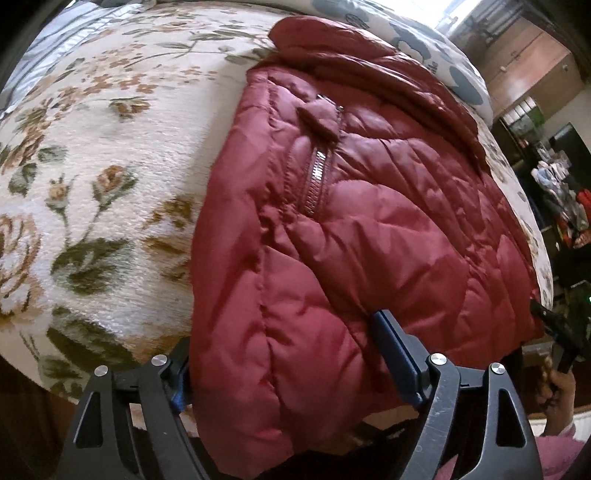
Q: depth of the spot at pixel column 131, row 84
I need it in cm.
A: ~18.7 cm
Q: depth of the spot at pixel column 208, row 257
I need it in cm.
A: ~8.7 cm
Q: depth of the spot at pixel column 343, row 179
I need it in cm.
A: ~14.6 cm
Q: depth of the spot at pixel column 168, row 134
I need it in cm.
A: ~16.6 cm
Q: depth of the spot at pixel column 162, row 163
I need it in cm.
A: ~15.0 cm
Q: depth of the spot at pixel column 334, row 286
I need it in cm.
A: ~10.8 cm
